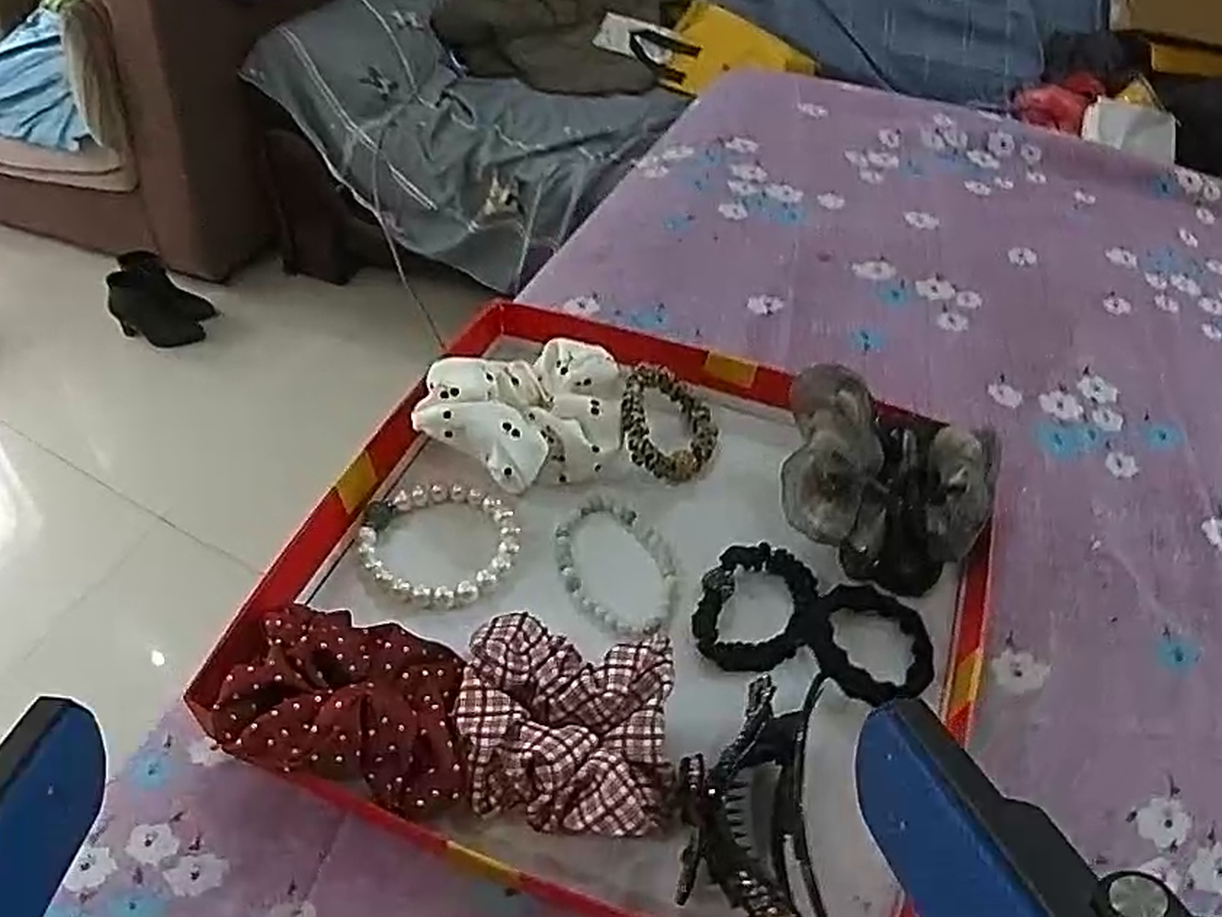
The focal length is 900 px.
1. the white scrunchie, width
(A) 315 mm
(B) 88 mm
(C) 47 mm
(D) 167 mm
B
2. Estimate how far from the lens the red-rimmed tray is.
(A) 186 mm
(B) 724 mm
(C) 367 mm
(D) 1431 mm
C
